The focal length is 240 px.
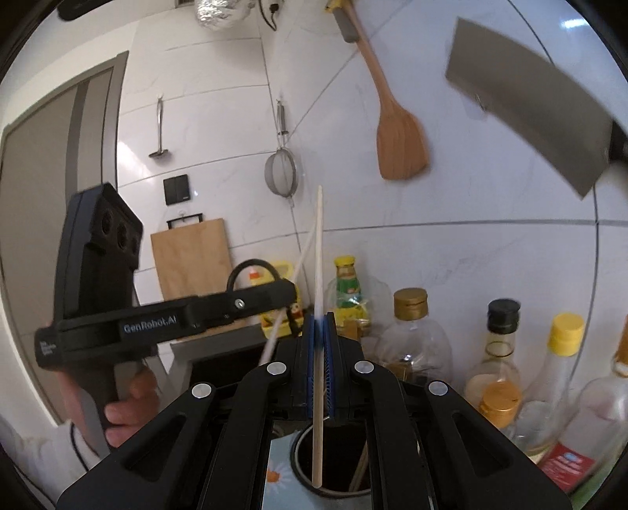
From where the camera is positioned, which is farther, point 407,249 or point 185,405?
point 407,249

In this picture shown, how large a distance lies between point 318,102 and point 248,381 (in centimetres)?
54.2

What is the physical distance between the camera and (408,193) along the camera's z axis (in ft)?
0.982

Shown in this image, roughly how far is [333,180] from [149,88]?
2.716 ft

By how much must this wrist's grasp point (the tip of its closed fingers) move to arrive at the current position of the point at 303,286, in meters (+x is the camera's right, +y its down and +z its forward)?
(-0.035, 0.054, 0.719)

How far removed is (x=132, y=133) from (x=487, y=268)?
101.9 centimetres

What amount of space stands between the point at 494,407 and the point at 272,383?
0.158 metres

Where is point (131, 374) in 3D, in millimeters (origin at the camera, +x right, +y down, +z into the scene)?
(-112, 70, 105)

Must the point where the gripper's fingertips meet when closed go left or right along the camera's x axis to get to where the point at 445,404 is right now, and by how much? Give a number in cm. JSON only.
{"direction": "right", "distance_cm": 3.9}

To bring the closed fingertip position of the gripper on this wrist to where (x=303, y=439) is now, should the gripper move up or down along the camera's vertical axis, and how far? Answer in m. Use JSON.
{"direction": "down", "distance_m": 0.125}

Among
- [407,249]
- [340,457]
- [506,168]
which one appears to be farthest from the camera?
[407,249]

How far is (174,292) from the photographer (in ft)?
2.225

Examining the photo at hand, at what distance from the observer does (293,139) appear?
2.098 feet

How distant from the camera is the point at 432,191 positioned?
0.850 ft

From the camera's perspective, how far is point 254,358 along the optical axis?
2.365 ft

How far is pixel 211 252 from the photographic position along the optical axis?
2.339 feet

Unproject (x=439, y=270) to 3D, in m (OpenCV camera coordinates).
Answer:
(0.160, 0.013, 0.280)

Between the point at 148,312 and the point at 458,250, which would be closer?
the point at 148,312

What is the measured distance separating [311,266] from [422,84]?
61.8 cm

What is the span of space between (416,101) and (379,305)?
33.9 cm

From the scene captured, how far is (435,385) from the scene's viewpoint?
66 millimetres

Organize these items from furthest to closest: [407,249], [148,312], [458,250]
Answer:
[407,249]
[458,250]
[148,312]

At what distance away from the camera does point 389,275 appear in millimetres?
385

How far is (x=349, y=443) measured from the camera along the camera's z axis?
19.1 centimetres

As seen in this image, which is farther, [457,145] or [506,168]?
[457,145]

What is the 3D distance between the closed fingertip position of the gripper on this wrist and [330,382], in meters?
0.055

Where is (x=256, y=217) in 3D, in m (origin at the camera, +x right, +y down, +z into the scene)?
(-0.189, -0.143, 0.779)
